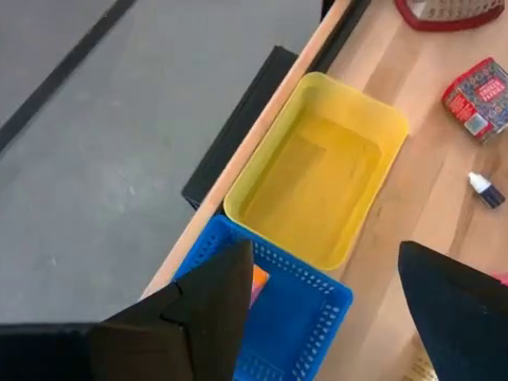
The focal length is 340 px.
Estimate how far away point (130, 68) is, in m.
1.37
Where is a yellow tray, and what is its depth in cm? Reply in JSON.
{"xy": [301, 195], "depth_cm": 40.0}
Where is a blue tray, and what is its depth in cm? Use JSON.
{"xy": [301, 306], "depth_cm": 36.4}
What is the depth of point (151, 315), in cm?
6.0
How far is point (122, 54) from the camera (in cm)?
139.0
